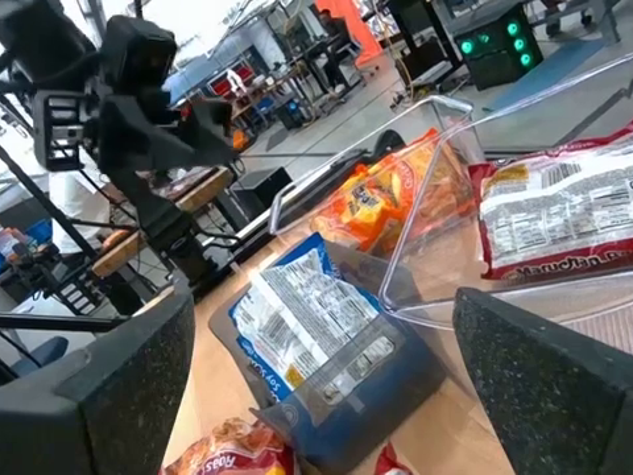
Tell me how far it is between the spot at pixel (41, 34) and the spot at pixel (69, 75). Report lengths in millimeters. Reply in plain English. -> Straight line: 36 mm.
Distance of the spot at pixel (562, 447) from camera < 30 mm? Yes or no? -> no
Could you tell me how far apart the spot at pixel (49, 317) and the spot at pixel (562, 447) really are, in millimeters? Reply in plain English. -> approx 884 mm
